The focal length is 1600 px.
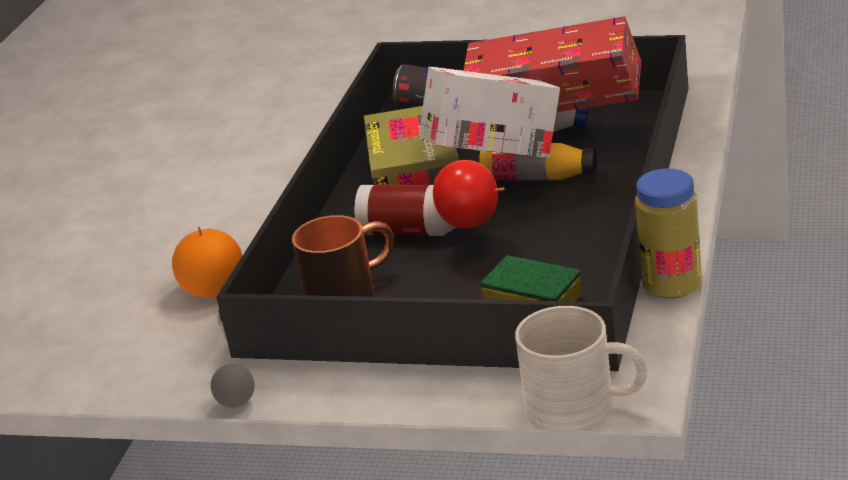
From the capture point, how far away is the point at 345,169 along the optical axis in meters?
1.955

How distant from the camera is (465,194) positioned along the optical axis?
5.524 feet

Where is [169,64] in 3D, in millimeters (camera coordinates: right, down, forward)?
(-369, -254, 2318)

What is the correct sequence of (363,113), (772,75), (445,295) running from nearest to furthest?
(445,295)
(363,113)
(772,75)

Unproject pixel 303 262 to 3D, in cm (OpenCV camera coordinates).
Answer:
(-12.5, 2.3, 166.1)

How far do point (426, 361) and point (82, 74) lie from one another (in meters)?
0.971

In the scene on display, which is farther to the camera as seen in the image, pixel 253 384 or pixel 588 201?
pixel 588 201

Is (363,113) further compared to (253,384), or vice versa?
(363,113)

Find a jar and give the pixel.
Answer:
(668, 233)

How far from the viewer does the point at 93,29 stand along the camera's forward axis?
247.7 centimetres

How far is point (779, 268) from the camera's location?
3118mm

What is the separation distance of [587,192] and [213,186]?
47.0 cm

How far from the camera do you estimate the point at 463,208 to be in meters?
1.688

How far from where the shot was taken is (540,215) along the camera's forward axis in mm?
1795

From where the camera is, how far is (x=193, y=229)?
1886 mm

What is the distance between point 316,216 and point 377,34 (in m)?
0.523

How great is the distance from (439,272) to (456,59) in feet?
1.444

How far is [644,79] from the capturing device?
6.622ft

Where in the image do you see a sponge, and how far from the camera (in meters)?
[531, 281], 1.617 meters
